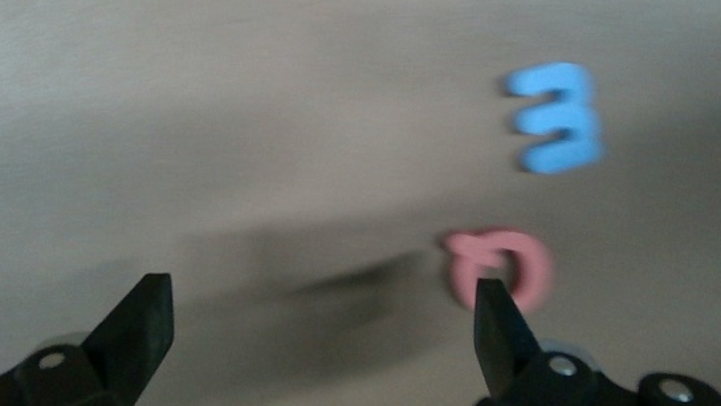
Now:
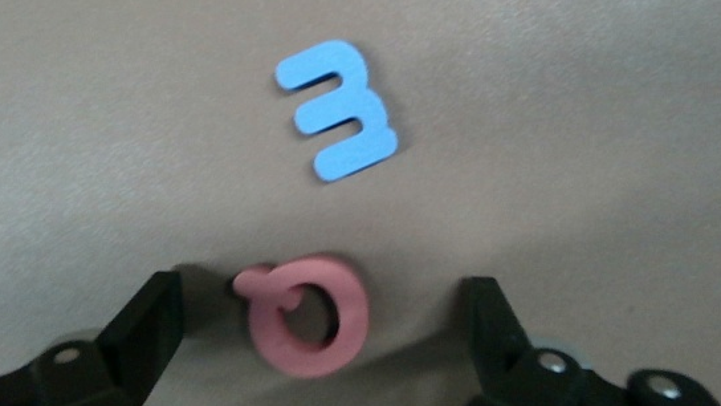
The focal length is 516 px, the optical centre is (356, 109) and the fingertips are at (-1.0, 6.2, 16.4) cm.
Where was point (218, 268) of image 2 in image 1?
[433, 226]
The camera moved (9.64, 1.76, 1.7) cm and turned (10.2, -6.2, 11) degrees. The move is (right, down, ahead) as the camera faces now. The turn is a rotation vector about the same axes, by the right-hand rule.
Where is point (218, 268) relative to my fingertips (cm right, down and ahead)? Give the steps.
In image 1: (433, 226)
Lens distortion: small
Corrected for the turn = (433, 226) rotated by (-10.2, 6.2, -11) degrees = (529, 307)
Shift in x = 529 - 218 = 311 px
Pixels from centre = 529 - 356 = 173 px
Depth = (focal length * move right - pixels from centre * move ahead) / shift = (516 * 9.64 - 173 * 1.7) / 311 = (4974.24 - 294.1) / 311 = 4680.14 / 311 = 15.0 cm
Right of the camera = (x - centre x) * depth / focal length = (218 - 356) * 15.0 / 516 = -4.0 cm
Down from the camera = (y - centre y) * depth / focal length = (268 - 109) * 15.0 / 516 = 4.6 cm
From the fingertips = (right, down, depth) - fingertips = (-4.0, 4.6, 15.0) - (-1.0, 6.2, 16.4) = (-3.0, -1.6, -1.4) cm
Between the fingers? maybe
